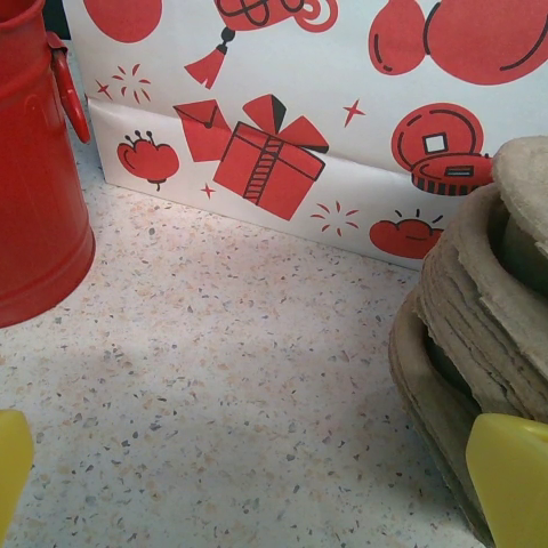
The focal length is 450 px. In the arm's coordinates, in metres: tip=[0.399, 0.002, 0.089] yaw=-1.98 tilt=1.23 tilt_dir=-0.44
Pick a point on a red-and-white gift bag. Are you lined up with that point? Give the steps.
Red-and-white gift bag: pixel (333, 102)
Spot straight below the gripper: (231, 530)
Offset right in the image ≈ 0.035 m
Offset up in the image ≈ 0.140 m
Image right, in the arm's axes = (cos(yaw), sin(yaw)) = (cos(-1.98), sin(-1.98)) = (-0.398, -0.917)
Image up, in the arm's axes = (-sin(yaw), cos(yaw)) = (0.917, -0.398)
Move = offset right × image right + offset up × image up = 0.035 × (-0.398, -0.917) + 0.140 × (0.917, -0.398) = (0.114, -0.088) m
Target = tip + move = (0.399, 0.002) + (0.114, -0.088) = (0.513, -0.086) m
Distance to move = √(0.114² + (-0.088)²) = 0.144 m
Lined up (within 0.02 m)? 0.144 ≥ 0.02, so no
